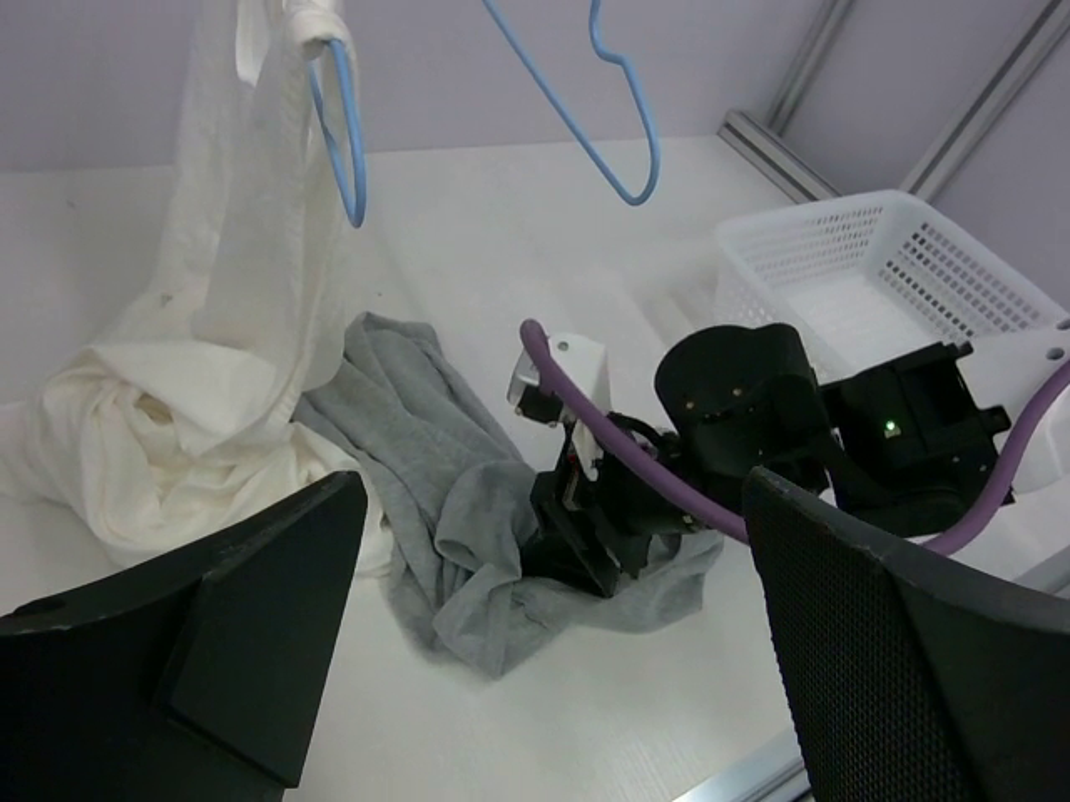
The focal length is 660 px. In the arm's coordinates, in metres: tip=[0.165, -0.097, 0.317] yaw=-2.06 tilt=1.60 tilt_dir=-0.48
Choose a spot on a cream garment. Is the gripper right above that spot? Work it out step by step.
Cream garment: at (164, 435)
Going straight down, the gripper lands at: (431, 780)
Error right in the image: about -0.180 m
Error up in the image: about 0.147 m
Image right, in the arm's axes = (cos(yaw), sin(yaw)) = (cos(-2.06), sin(-2.06)) = (-0.470, -0.883)
Image up, in the arm's axes = (-sin(yaw), cos(yaw)) = (0.883, -0.470)
Move = error right * image right + error up * image up = -0.180 * (-0.470, -0.883) + 0.147 * (0.883, -0.470) = (0.214, 0.090) m
Target = tip + move = (0.165, -0.097) + (0.214, 0.090) = (0.379, -0.007) m
Length of the move = sqrt(0.214^2 + 0.090^2) = 0.232 m
Lined up (within 0.02 m)? 0.232 >= 0.02, so no
